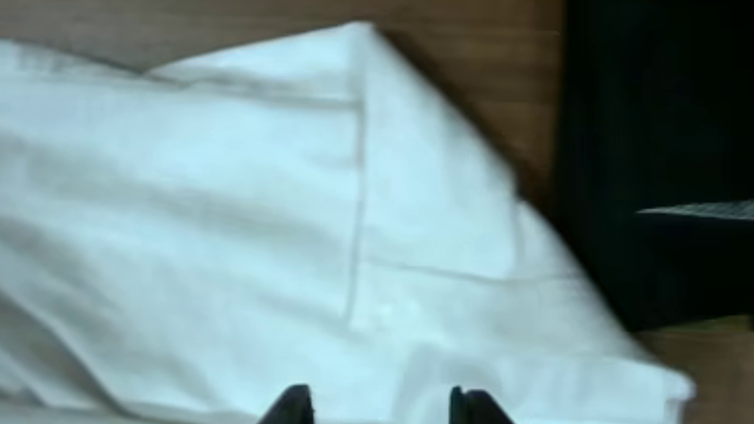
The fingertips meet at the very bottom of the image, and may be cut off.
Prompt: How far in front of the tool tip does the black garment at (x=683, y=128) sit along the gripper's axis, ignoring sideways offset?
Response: 9.5 cm

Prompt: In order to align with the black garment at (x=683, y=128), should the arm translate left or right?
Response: right

